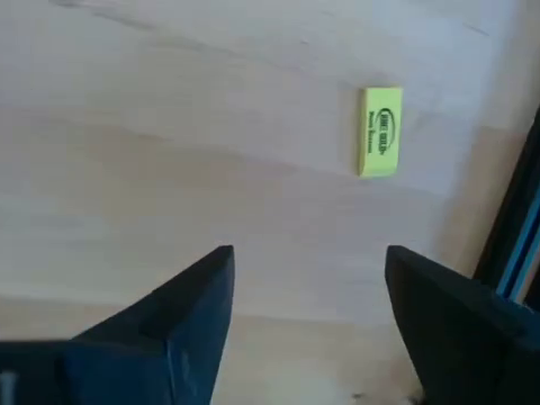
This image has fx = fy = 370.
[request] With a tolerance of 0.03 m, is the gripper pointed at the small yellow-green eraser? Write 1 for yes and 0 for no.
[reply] 0
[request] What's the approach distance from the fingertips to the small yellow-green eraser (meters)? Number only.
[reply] 0.110
